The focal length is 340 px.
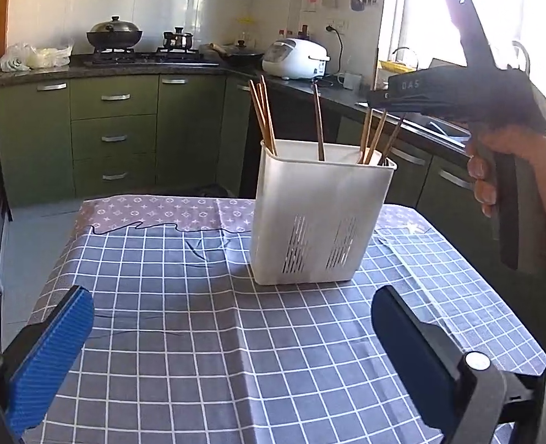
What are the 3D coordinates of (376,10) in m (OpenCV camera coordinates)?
(0.591, -1.104, 1.493)

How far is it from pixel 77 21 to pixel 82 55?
0.741 ft

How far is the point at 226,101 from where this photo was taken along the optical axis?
182.4 centimetres

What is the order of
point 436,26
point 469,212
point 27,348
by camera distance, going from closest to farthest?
point 27,348 < point 469,212 < point 436,26

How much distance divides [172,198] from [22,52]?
1536mm

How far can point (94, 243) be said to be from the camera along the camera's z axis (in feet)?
1.305

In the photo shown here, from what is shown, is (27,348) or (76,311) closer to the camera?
(27,348)

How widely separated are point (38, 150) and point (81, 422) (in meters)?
1.633

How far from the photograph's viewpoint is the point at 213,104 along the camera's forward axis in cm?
182.1

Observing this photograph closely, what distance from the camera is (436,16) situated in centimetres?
133.6

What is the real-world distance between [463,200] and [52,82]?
1728 millimetres

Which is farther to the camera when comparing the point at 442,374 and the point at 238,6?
the point at 238,6

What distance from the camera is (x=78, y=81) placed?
131.9 centimetres

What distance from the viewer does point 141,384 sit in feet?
0.816

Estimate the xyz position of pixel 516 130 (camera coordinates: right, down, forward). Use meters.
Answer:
(0.158, -0.053, 0.170)

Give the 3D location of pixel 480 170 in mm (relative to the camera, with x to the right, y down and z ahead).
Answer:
(155, -34, 215)

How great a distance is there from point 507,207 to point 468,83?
0.293 ft

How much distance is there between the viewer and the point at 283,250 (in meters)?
0.368

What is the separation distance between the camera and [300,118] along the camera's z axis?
136.7 cm

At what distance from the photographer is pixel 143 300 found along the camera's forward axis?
335 mm

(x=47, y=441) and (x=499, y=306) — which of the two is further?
(x=499, y=306)

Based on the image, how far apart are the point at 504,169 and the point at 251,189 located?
1650mm

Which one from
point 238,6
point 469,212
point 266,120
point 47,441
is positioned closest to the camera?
point 47,441
